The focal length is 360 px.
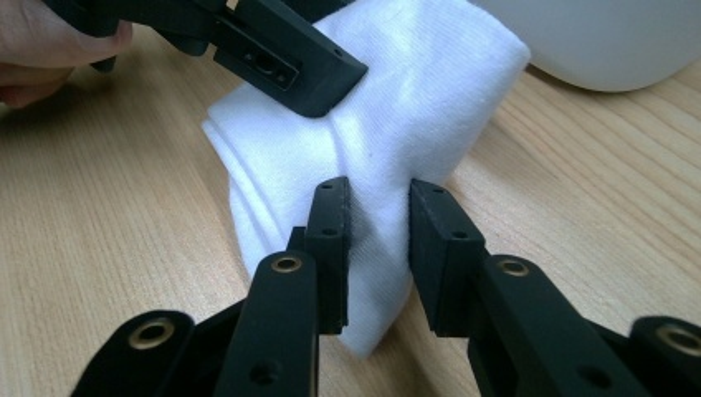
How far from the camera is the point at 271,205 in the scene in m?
0.103

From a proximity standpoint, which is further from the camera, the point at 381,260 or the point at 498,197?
the point at 498,197

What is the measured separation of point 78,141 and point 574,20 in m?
0.196

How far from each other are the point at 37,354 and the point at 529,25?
0.197 metres

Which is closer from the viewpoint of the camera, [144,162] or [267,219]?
[267,219]

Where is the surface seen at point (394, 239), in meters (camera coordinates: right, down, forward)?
(0.012, 0.011, 0.094)

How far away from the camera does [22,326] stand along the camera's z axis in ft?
0.379

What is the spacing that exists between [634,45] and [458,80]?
0.232 ft

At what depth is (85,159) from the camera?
147 millimetres

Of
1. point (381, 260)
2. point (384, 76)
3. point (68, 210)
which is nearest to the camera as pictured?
point (381, 260)

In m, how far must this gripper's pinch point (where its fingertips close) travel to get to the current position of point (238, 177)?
0.050

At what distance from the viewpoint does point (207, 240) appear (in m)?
0.124

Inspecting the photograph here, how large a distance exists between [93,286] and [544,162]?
0.525 ft

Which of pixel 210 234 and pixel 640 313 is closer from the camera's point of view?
pixel 640 313

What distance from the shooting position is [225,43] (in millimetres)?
97

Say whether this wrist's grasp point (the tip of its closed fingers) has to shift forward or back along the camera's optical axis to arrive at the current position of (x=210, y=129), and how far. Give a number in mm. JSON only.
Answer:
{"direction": "forward", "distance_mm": 26}

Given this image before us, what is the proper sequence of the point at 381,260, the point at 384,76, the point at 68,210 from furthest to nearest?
the point at 68,210 → the point at 384,76 → the point at 381,260

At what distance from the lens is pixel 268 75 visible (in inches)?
4.21

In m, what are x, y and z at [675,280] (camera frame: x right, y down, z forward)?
(0.094, 0.024, 0.103)

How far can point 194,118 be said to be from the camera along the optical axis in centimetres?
15.2

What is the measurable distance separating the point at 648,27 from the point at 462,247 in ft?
0.326

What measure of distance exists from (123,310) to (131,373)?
79 millimetres

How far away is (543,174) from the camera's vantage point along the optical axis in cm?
12.3

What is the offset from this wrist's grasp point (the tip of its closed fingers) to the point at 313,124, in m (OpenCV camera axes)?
(-0.021, -0.032, 0.012)

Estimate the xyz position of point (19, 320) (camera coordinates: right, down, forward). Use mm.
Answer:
(-108, 40, 117)

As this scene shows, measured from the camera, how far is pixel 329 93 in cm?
11.6

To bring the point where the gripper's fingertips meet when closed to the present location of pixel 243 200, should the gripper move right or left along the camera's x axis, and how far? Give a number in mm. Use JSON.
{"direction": "left", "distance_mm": 43}
